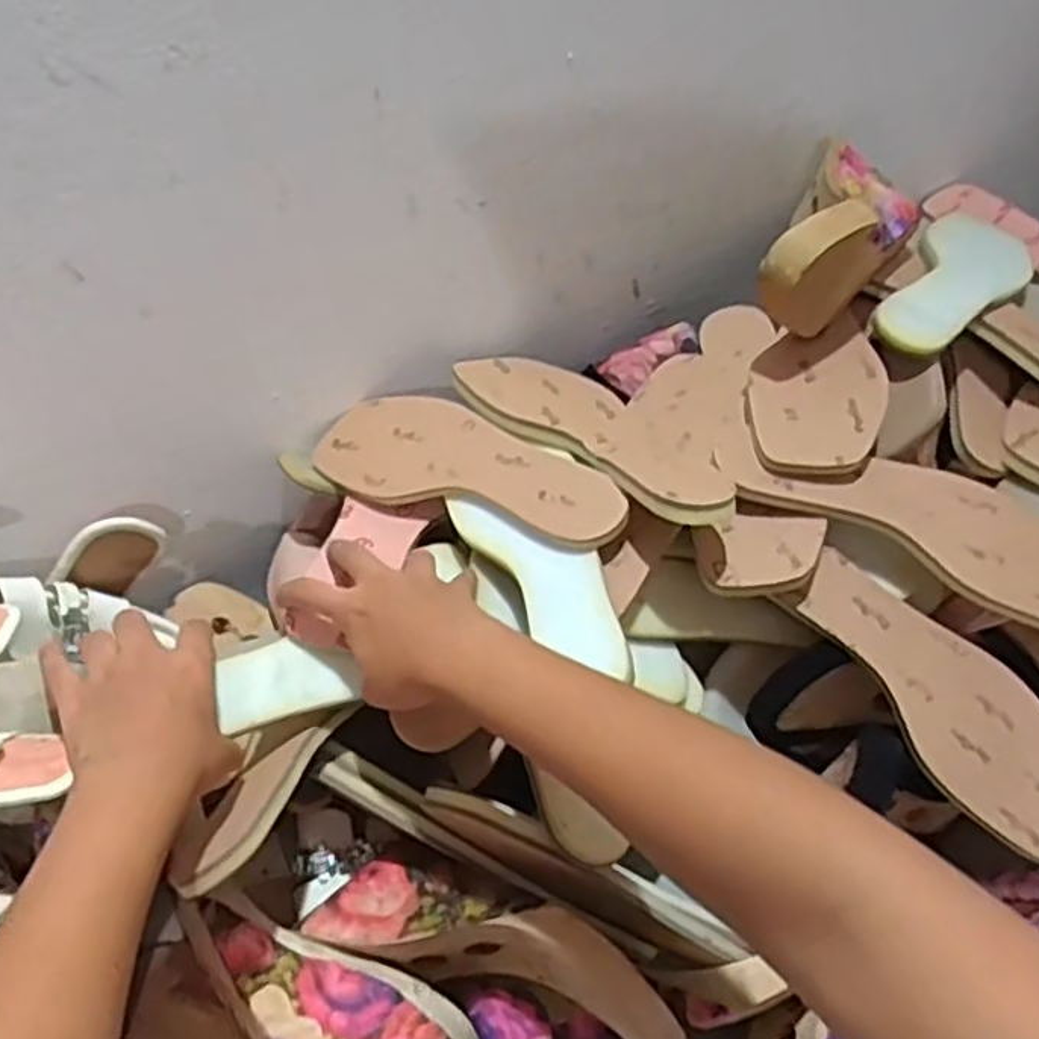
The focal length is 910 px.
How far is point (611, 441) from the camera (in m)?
0.568
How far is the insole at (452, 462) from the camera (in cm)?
58.6
